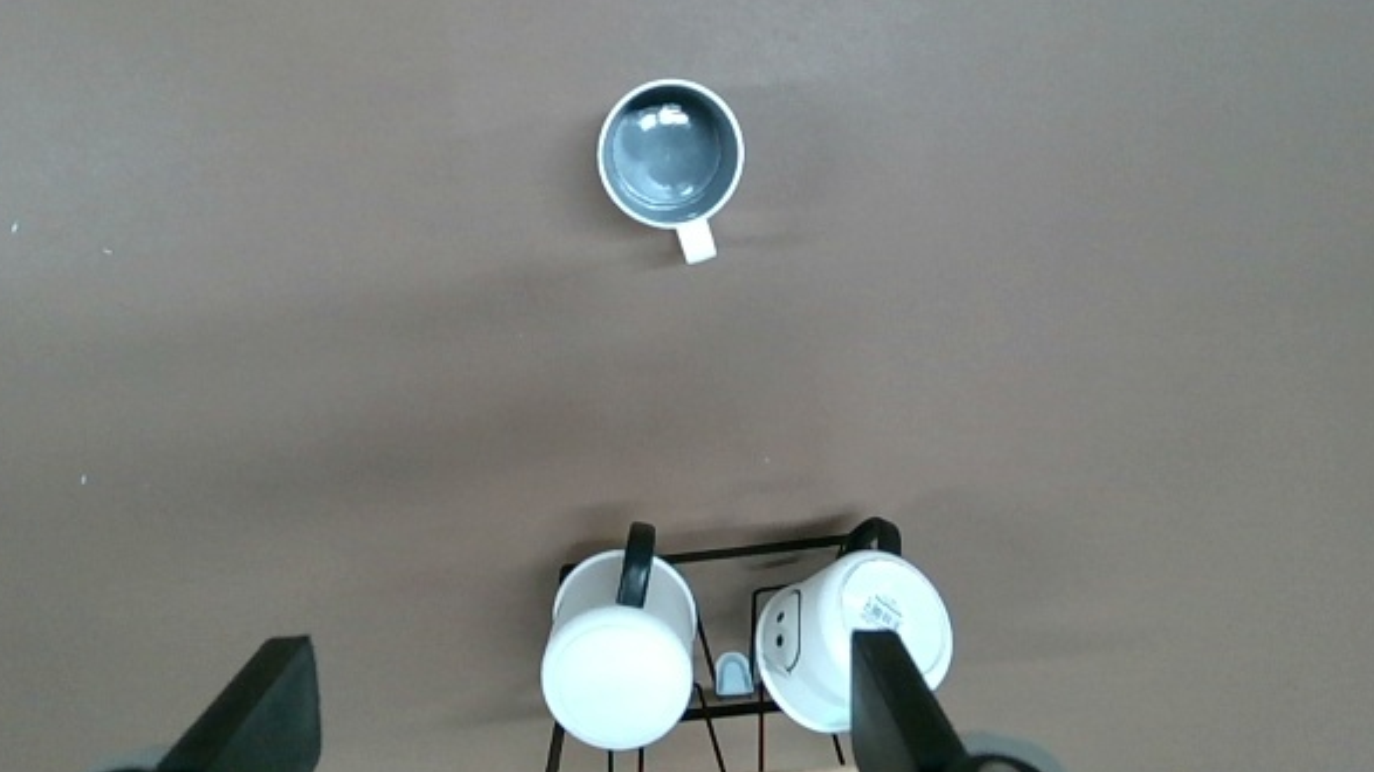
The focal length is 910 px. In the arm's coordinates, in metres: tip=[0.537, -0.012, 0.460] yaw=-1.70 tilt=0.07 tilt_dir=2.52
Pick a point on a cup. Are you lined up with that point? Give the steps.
Cup: at (672, 139)
Spot straight below the gripper: (646, 285)
Gap right in the picture ≈ 0.019 m
Gap up in the picture ≈ 0.096 m
Picture right, in the arm's axes = (cos(yaw), sin(yaw)) = (cos(-1.70), sin(-1.70)) = (-0.129, -0.992)
Picture up, in the arm's axes = (-sin(yaw), cos(yaw)) = (0.992, -0.129)
Move = gap right × picture right + gap up × picture up = 0.019 × (-0.129, -0.992) + 0.096 × (0.992, -0.129) = (0.093, -0.031) m
Target = tip + move = (0.537, -0.012) + (0.093, -0.031) = (0.630, -0.043) m
Distance to move = √(0.093² + (-0.031)²) = 0.098 m
Lined up (within 0.02 m)? 0.098 ≥ 0.02, so no
